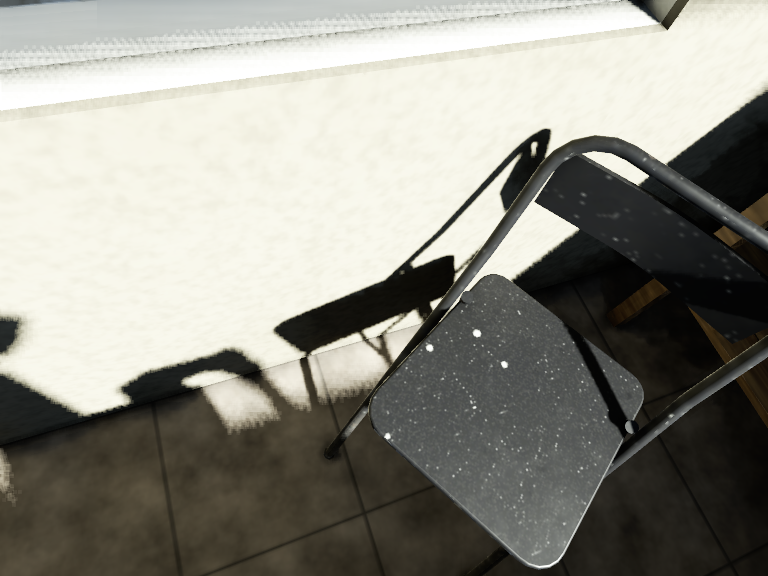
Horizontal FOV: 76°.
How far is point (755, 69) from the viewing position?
0.789m

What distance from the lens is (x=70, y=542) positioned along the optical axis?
102.5cm

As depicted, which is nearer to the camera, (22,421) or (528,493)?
(528,493)

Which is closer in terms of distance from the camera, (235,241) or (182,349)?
(235,241)

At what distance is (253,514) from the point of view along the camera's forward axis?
3.589 ft

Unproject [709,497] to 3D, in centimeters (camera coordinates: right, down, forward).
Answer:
(82.7, 53.2, 124.8)

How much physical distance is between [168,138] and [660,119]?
0.768 m

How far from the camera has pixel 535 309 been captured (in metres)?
0.900

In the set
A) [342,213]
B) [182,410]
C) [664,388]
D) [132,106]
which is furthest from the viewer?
[664,388]

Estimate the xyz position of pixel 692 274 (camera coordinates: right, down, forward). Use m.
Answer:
(0.446, -0.020, 0.710)

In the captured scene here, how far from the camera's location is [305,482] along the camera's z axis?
1138mm

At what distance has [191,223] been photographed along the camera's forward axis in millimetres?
643

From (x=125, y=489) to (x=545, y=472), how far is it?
89.4 centimetres

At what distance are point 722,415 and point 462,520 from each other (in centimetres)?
80.3

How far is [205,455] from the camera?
3.724ft

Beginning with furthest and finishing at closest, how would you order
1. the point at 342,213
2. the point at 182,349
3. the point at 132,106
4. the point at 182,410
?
the point at 182,410 → the point at 182,349 → the point at 342,213 → the point at 132,106

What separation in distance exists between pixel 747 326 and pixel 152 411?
118.4 cm

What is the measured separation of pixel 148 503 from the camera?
3.531 ft

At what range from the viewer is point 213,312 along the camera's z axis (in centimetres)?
88.3

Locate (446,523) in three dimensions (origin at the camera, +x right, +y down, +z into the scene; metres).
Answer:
(0.145, 0.546, 1.138)

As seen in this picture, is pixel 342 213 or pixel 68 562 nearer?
pixel 342 213

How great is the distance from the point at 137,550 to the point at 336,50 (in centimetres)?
106.2

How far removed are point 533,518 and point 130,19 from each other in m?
0.803
